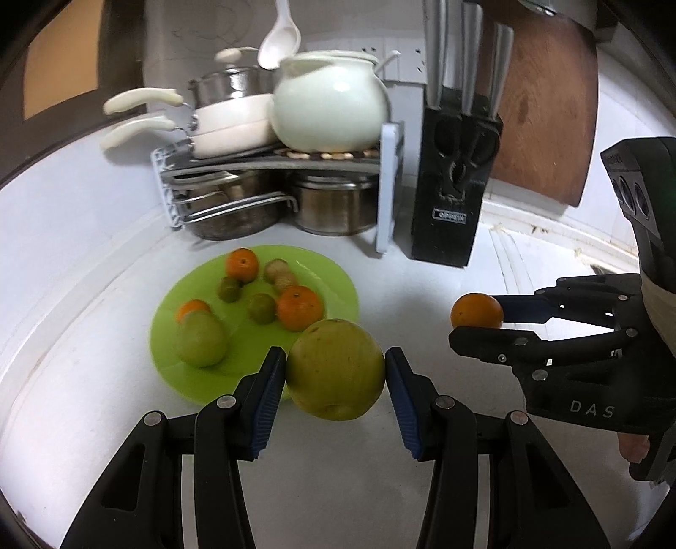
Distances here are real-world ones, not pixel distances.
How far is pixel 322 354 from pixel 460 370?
0.530 ft

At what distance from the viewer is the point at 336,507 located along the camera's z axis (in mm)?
126

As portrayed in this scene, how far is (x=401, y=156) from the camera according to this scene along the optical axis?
1.049 ft

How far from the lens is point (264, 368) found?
0.10m

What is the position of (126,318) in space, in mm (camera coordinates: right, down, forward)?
(-277, 42, 260)

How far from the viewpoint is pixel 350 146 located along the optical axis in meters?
0.27

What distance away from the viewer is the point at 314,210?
367mm

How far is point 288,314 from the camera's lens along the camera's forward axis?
0.743 feet

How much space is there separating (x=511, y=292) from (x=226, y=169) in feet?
1.38

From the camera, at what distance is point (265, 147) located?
328 mm

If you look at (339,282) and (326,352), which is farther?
(339,282)

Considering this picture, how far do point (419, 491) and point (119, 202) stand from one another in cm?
55.0

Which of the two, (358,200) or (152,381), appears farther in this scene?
(358,200)

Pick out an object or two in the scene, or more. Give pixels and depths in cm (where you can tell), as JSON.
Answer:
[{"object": "white ceramic pot", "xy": [330, 110], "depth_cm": 23.5}, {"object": "green apple", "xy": [202, 341], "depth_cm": 18.9}, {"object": "wooden board", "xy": [544, 110]}, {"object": "metal rack", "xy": [270, 162], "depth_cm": 29.2}, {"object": "black knife block", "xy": [454, 186], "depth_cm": 26.8}, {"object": "large yellow-green fruit", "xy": [336, 376], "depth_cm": 10.4}]

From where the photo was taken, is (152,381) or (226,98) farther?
(226,98)

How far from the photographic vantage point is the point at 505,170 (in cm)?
34.7

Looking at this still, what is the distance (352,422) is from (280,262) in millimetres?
188

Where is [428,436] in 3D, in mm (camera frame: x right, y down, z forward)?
(28, 46, 66)
